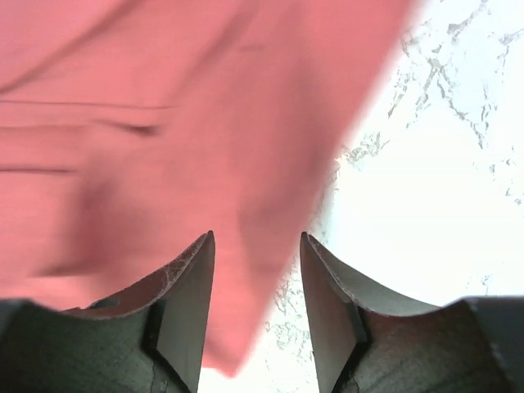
Prompt: Does the TCP fall short of the cloth at (162, 122) after 10 centimetres along its heading? Answer in JSON.
Response: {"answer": false}

Prompt: Which way is the cloth at (162, 122) from the fingertips, left or right, and how far? Give it in centimeters. Roughly is fine. Answer in JSON. Positive means right.
Response: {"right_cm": -6}

